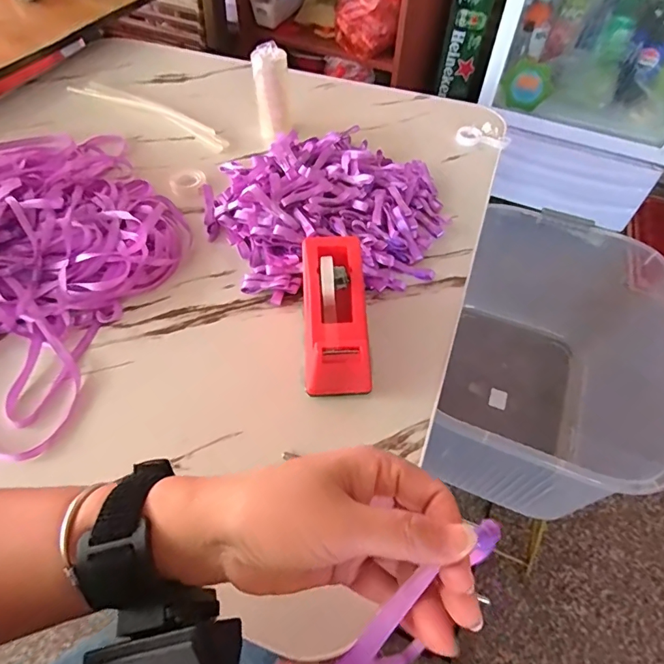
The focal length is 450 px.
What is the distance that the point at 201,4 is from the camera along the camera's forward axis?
5.103 feet

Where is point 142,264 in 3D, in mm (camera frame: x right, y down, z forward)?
(-204, -73, 485)

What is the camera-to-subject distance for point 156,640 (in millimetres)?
196

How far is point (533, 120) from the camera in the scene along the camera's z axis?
4.837ft

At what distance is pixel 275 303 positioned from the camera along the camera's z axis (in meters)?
0.487

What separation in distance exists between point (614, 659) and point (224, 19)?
221.5cm

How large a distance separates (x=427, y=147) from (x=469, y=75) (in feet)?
4.065

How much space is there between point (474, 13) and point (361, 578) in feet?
6.007

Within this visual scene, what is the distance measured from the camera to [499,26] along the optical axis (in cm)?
131.5

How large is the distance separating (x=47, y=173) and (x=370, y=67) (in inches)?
52.12

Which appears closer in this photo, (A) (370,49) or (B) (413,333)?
(B) (413,333)

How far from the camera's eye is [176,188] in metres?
0.612

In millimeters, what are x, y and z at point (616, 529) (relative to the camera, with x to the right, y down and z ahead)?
(687, 477, 1089)

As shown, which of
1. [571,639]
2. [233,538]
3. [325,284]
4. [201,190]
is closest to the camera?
[233,538]

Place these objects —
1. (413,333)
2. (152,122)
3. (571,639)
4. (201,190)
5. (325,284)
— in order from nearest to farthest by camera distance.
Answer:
(325,284), (413,333), (201,190), (152,122), (571,639)

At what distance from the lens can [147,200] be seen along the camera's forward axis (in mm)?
558

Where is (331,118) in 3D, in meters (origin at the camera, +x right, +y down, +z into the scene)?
(-0.002, -0.352, 0.742)

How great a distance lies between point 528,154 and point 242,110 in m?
1.083

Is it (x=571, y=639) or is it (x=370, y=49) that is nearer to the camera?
(x=571, y=639)

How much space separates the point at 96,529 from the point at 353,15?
169.6cm

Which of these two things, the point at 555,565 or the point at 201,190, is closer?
the point at 201,190

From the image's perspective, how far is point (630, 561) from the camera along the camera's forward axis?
1045mm

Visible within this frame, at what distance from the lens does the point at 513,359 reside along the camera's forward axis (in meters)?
0.915
